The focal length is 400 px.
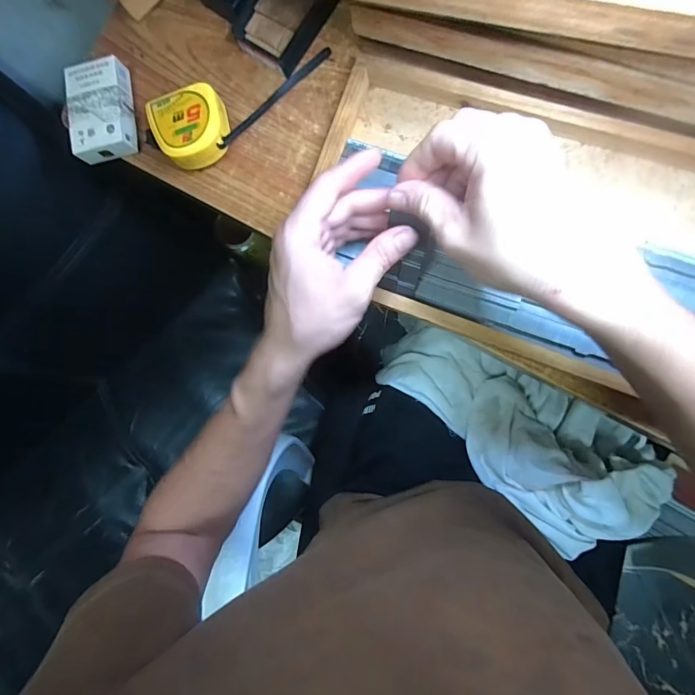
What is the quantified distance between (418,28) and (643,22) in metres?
0.161

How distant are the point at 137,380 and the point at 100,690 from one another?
638mm

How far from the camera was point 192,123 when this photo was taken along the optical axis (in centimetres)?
36.9

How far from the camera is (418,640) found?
0.240 meters

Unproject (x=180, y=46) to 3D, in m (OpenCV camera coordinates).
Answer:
(-0.169, -0.306, 0.414)

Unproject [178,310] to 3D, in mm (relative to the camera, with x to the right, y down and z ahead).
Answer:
(-325, -71, 785)

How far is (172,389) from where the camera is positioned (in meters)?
0.808

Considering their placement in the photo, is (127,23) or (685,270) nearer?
(685,270)

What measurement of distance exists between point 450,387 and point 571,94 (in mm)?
330

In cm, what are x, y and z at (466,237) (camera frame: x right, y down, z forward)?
(6.7, -6.2, 22.5)

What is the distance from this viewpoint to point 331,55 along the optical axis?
0.382 meters

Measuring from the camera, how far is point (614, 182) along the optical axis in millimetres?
327

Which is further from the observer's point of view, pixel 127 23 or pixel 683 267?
pixel 127 23

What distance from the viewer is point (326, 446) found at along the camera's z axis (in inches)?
27.25

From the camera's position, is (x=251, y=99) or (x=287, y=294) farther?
(x=251, y=99)

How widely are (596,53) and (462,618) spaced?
39.3 cm

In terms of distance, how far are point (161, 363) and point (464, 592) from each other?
69.0 centimetres

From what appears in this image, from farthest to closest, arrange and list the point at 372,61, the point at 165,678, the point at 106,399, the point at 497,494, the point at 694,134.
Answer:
the point at 106,399 → the point at 497,494 → the point at 372,61 → the point at 694,134 → the point at 165,678

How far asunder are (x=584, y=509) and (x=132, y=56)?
67.6 centimetres

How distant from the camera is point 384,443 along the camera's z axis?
560 millimetres

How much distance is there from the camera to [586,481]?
42.0 centimetres

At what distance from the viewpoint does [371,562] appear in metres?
0.314

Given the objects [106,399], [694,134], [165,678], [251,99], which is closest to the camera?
[165,678]
